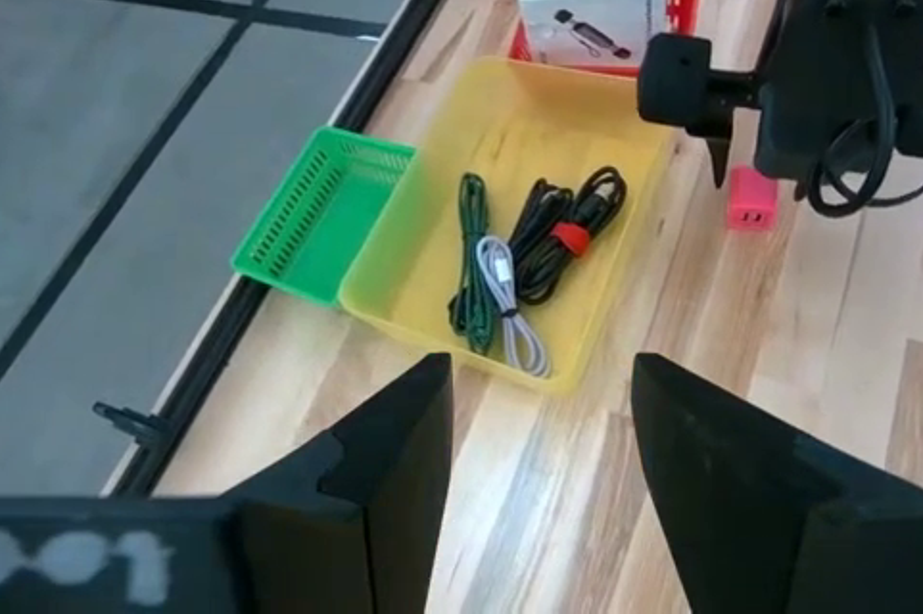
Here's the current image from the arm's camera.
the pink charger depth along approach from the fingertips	14.2in
